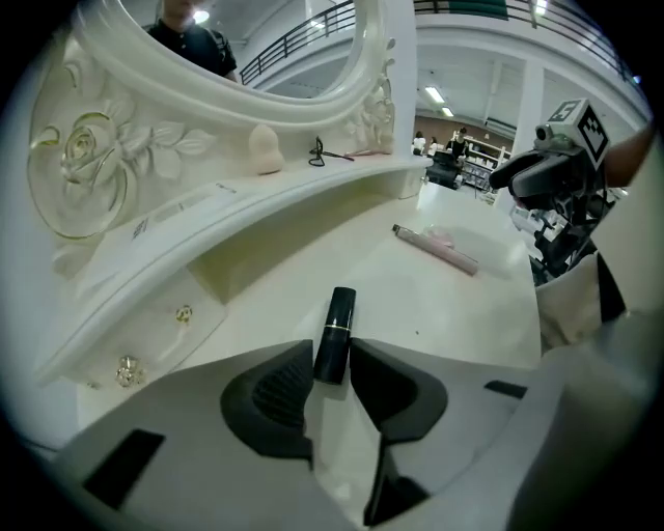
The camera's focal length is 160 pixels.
[request] Is a black lipstick visible?
[reply] Yes.
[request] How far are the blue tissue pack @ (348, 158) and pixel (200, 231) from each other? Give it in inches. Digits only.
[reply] Not found.
[request] What's the straight distance from pixel (254, 217) over to pixel (218, 327)? Give it in inches. Digits only.
[reply] 4.4
